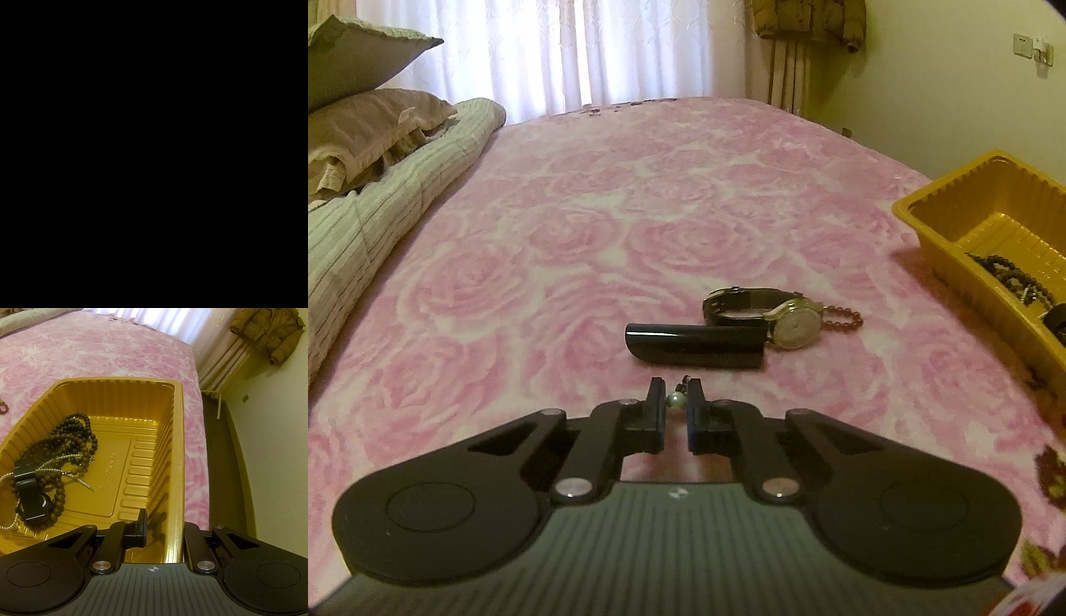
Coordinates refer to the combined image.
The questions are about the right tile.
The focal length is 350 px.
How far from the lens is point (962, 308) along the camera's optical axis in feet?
0.73

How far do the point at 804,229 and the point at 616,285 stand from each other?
0.19 metres

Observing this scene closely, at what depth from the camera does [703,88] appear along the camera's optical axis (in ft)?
5.20

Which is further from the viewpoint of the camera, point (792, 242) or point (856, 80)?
point (856, 80)

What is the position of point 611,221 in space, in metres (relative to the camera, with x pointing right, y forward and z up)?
(-0.069, 0.354, 0.080)

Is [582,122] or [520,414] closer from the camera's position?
[520,414]

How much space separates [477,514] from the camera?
46 millimetres

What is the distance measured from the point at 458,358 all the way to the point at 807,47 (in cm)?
204.2

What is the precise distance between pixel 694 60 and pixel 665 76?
0.17m

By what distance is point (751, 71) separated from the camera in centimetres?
158.5

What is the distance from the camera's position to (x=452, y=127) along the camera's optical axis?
595mm

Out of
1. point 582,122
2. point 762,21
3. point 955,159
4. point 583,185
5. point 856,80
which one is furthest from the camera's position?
point 856,80

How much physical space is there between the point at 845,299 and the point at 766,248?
0.286 feet

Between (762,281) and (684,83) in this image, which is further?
(684,83)

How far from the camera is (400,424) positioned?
0.15m

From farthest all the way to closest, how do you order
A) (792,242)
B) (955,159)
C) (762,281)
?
(955,159) → (792,242) → (762,281)

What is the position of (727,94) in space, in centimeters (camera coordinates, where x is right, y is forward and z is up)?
(26.2, 163.4, 108.0)

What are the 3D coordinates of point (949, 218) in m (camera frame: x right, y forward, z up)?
(0.261, 0.259, 0.078)

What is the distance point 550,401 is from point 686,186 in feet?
1.10

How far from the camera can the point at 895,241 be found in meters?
0.30

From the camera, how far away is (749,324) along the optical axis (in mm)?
195

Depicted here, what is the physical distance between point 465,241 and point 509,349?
203mm

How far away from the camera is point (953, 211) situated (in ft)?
0.84
